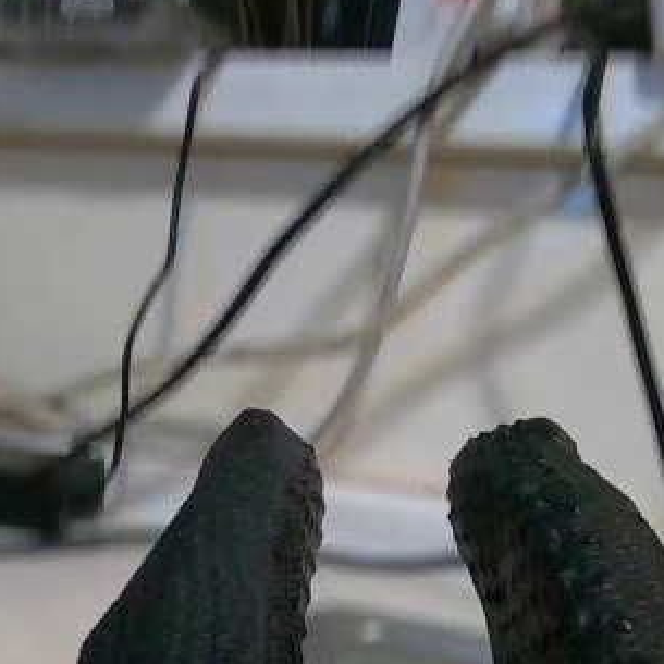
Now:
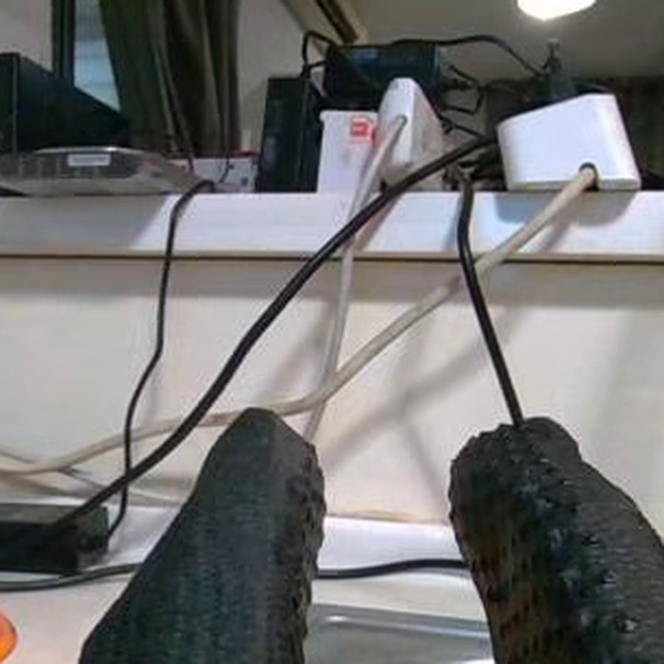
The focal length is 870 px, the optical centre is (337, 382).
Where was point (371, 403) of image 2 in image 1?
[441, 345]
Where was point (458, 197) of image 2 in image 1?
[583, 63]
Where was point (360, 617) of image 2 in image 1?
[407, 630]
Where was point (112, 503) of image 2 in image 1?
[103, 452]
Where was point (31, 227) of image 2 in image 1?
[25, 99]
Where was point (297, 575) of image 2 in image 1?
on the gripper
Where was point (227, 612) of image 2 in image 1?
on the gripper
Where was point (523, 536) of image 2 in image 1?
on the gripper
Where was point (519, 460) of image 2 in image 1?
on the gripper
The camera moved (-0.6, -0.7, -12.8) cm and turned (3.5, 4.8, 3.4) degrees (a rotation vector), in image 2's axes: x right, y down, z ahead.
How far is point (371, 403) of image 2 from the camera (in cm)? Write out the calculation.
Match in image 1: (441, 345)
Lens distortion: small
Corrected for the turn = (441, 345) rotated by (-3.5, -4.8, -3.4) degrees = (367, 394)
Shift in y = 394 - 403 = -9 px, too small to triangulate
Estimated depth ~ 55.4 cm
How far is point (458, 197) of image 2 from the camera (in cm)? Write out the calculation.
Match in image 1: (583, 63)
Lens distortion: small
Corrected for the turn = (583, 63) rotated by (-3.5, -4.8, -3.4) degrees = (485, 116)
Shift in y = 116 - 197 = -81 px
Pixels from centre = 116 - 382 = -266 px
Depth = (focal length * move down - pixels from centre * move ahead) / shift = (870 * (-0.7) - (-266) * (-12.8)) / (-81) = (-609 - 3404.8) / (-81) = -4013.8 / (-81) = 49.6 cm
